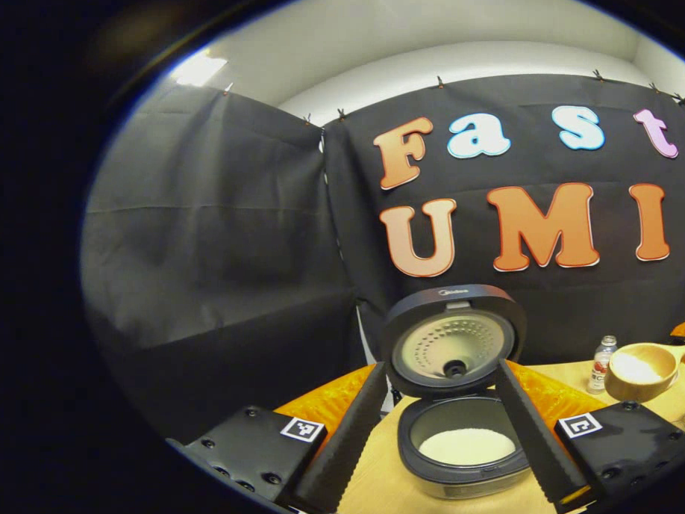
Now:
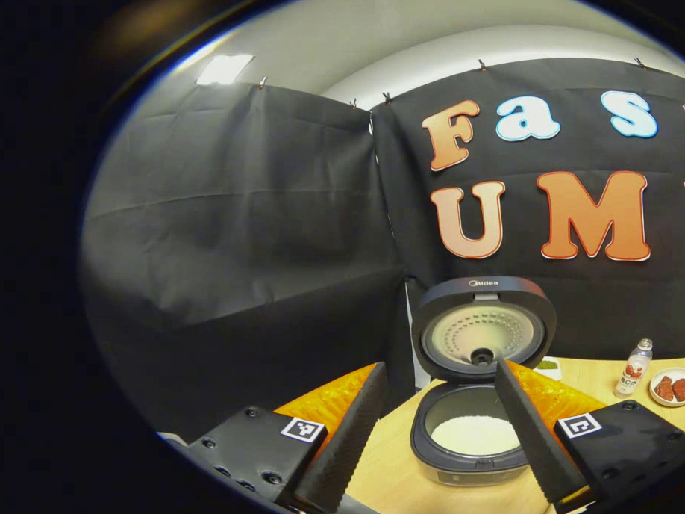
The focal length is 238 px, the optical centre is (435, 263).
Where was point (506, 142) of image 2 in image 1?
[457, 159]
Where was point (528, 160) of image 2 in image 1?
[479, 176]
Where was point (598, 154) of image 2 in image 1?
[546, 168]
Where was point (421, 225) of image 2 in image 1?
[370, 246]
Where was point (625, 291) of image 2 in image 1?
[579, 295]
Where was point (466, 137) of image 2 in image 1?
[418, 154]
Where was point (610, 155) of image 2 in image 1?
[558, 168]
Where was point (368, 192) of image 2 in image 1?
[316, 211]
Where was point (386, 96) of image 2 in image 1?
[340, 112]
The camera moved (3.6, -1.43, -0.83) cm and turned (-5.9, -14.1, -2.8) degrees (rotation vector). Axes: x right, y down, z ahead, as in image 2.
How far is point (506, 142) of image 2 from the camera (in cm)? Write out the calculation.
Same point in image 1: (457, 159)
Lens distortion: too large to triangulate
Estimated depth ≈ 72.3 cm
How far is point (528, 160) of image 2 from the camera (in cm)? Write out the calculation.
Same point in image 1: (479, 176)
Lens distortion: too large to triangulate
Estimated depth ≈ 69.2 cm
